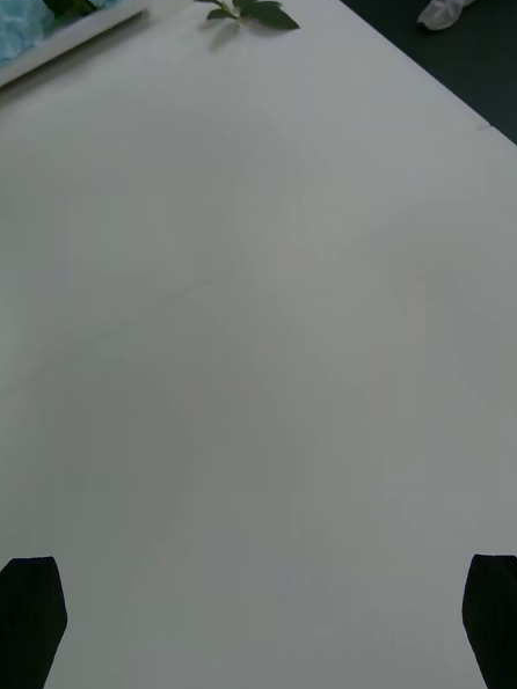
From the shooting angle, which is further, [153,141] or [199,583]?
[153,141]

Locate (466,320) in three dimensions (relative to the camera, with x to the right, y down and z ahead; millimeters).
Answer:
(179, -21, 392)

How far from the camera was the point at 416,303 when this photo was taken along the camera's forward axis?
0.408m

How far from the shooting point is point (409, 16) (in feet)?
4.886

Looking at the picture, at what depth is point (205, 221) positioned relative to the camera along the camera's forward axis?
50.3 centimetres

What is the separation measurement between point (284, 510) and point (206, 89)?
53.0cm

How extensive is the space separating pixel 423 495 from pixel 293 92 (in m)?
0.481

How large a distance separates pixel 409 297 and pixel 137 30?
61.0 cm

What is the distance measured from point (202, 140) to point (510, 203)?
35.3 centimetres

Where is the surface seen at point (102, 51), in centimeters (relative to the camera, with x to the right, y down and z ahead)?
(-23.8, -44.9, 68.7)

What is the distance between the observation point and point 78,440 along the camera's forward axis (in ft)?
1.409

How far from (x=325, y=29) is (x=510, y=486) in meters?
0.584

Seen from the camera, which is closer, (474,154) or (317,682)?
(317,682)

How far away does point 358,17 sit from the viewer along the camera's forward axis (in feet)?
1.926

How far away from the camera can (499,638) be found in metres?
0.083

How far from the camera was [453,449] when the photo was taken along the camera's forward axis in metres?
0.353

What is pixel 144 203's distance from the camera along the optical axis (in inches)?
21.13

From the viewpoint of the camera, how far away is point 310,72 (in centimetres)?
56.3

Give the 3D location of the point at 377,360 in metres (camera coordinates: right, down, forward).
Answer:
(0.103, 0.014, 0.396)

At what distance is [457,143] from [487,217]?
0.099m

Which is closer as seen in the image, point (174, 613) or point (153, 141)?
point (174, 613)
